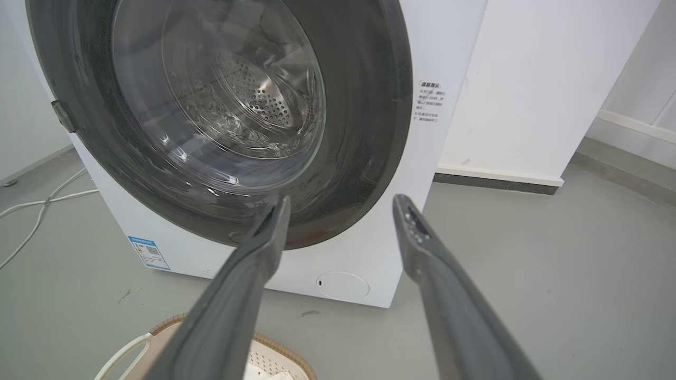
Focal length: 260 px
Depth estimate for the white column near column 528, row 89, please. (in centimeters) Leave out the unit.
74.1

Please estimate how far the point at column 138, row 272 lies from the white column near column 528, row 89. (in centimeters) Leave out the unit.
121.3

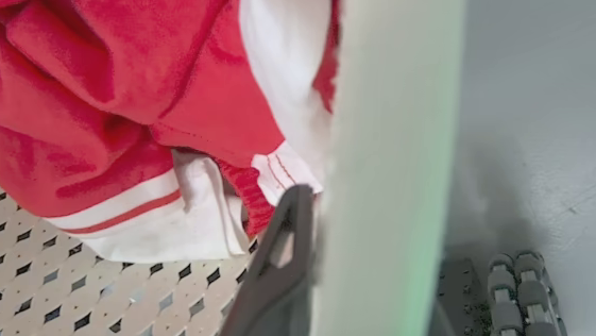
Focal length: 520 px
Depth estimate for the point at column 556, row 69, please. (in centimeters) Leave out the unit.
35.6

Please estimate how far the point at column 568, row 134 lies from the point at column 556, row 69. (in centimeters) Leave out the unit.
5.0

